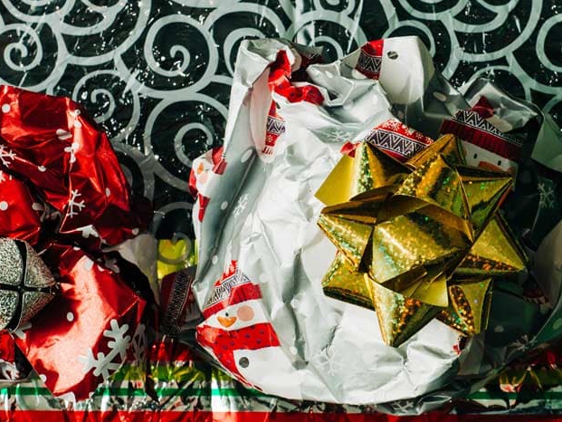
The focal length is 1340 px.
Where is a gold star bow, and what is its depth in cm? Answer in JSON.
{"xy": [417, 238], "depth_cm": 47.5}
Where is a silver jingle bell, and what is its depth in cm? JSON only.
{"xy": [7, 284], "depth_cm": 50.6}
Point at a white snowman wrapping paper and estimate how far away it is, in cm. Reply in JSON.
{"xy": [296, 254], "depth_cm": 51.2}
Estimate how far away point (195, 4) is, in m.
0.578
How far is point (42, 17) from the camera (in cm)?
58.0
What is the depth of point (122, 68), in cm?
57.7
